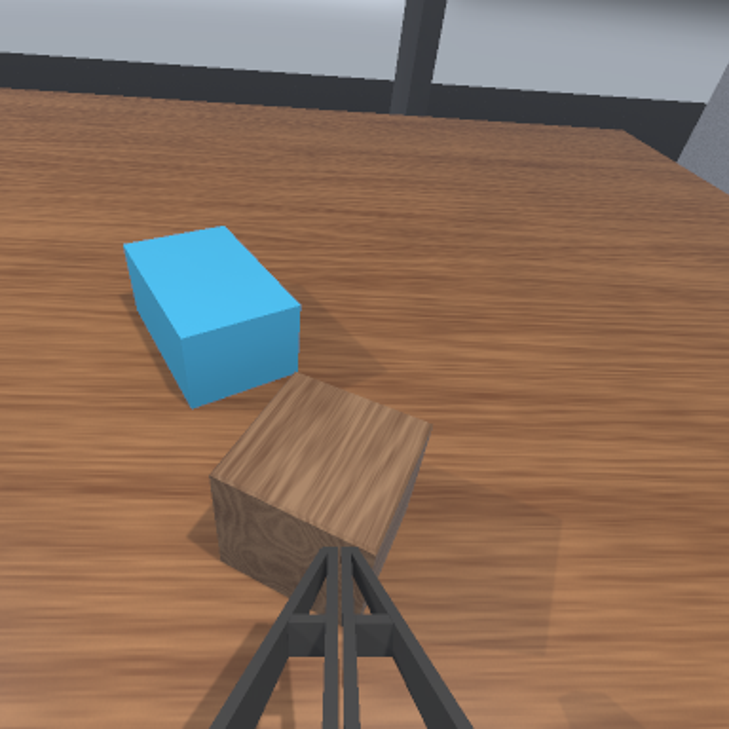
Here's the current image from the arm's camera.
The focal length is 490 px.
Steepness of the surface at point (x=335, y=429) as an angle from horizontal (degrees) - 0°
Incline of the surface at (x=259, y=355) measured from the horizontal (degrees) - 90°
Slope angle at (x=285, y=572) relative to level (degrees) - 90°
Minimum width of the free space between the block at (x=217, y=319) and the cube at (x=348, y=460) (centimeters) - 4.6 cm
